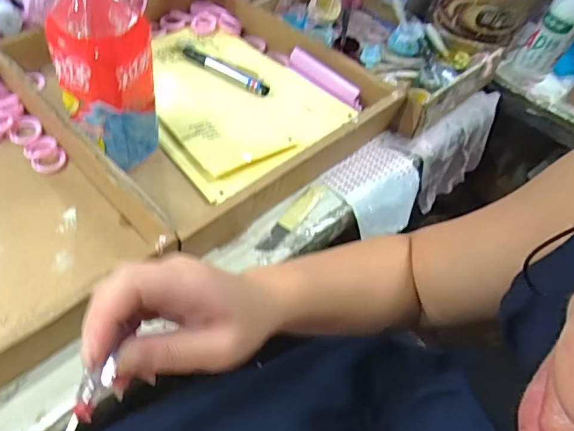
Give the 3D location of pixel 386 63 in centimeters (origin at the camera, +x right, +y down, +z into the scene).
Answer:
(13.5, -21.6, 70.5)

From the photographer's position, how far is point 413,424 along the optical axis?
32.1 cm

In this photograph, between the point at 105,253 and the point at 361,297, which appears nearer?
the point at 361,297

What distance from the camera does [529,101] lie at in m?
0.740

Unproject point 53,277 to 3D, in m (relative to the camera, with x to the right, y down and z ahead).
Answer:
(-0.217, 0.058, 0.404)

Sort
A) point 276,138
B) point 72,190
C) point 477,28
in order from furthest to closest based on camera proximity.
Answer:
point 477,28 → point 276,138 → point 72,190

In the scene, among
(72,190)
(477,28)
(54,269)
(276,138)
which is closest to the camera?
(54,269)

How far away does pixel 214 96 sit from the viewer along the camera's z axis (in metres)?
0.592

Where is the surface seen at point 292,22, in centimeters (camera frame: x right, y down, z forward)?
(0.3, -27.4, 67.9)

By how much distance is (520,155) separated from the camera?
951mm

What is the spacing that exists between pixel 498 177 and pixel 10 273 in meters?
0.877

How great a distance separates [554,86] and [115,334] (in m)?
0.748

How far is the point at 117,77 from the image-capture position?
1.311 feet

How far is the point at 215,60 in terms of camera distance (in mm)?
630

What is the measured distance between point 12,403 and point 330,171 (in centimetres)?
40.6

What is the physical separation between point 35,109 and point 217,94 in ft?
0.735

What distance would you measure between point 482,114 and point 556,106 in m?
0.111

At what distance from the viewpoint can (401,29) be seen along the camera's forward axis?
739mm

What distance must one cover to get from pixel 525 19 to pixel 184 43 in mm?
475

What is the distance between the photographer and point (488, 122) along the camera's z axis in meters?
0.702

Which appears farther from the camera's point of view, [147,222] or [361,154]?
[361,154]

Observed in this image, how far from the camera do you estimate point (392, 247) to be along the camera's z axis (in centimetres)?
40.4

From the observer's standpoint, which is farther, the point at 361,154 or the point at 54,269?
the point at 361,154
